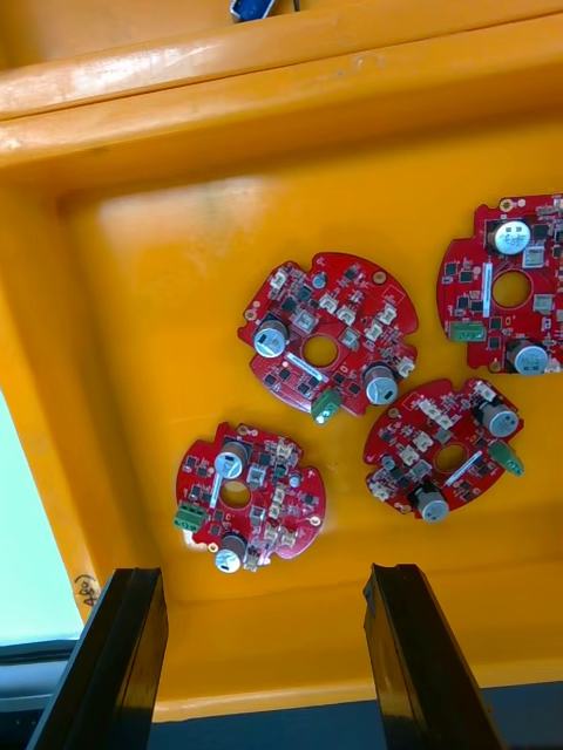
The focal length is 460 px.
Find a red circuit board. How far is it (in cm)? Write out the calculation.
Pixel: (351, 298)
Edges: (266, 385), (393, 278)
Span in pixels = √((393 − 266)² + (385 − 278)²) = 166 px
True span ≈ 9.0 cm
Depth = focal length × true span / span in pixels = 460 × 9.0 / 166 = 24.9 cm
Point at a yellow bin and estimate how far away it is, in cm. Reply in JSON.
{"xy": [117, 251], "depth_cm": 24.4}
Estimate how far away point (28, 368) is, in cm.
19.8
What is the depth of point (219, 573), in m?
0.304
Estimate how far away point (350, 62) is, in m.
0.160
